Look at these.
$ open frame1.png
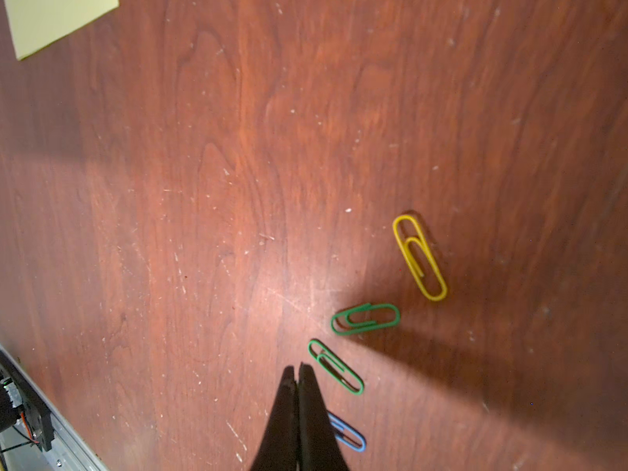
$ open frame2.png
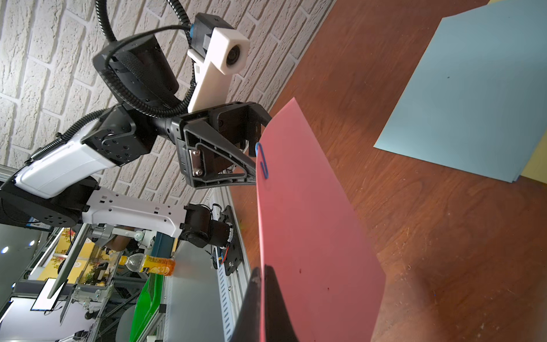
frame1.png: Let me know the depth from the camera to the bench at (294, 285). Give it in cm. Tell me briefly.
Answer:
The depth is 11.5 centimeters.
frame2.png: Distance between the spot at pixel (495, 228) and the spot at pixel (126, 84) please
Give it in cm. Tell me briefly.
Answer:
It comes to 38.3 centimeters.
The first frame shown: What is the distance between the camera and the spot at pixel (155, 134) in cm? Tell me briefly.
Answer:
Roughly 13.7 centimeters.
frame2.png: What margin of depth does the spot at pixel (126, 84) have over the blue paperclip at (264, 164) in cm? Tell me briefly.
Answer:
8.1 centimeters behind.
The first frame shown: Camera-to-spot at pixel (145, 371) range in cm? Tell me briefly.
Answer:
I'd estimate 19.6 centimeters.
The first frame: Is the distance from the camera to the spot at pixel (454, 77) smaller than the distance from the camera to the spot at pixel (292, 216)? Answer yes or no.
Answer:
yes
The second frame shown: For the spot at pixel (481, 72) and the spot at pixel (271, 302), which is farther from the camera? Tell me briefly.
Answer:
That would be the spot at pixel (481, 72).
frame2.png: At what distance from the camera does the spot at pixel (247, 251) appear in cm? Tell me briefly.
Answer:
47.7 centimeters, roughly.
